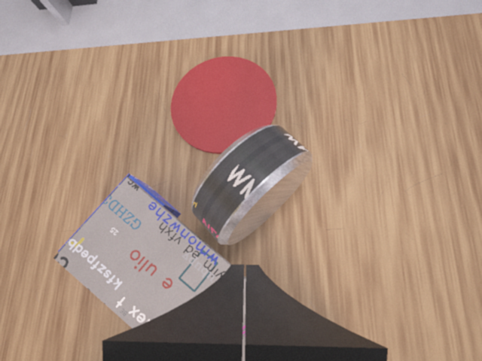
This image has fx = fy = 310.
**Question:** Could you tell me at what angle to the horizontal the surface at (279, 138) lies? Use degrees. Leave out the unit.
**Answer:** 42

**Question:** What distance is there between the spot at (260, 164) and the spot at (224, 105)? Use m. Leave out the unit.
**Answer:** 0.12

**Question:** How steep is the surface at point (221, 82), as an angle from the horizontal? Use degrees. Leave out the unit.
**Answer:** 0

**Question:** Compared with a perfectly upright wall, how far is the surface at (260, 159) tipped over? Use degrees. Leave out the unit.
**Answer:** 77

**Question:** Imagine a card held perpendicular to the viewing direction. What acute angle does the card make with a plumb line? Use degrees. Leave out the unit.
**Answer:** 72

